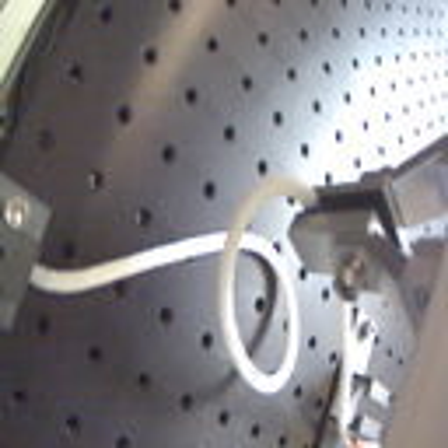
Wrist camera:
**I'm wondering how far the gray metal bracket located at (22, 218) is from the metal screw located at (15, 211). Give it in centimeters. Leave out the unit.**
0.3

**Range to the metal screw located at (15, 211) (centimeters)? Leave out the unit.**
12.1

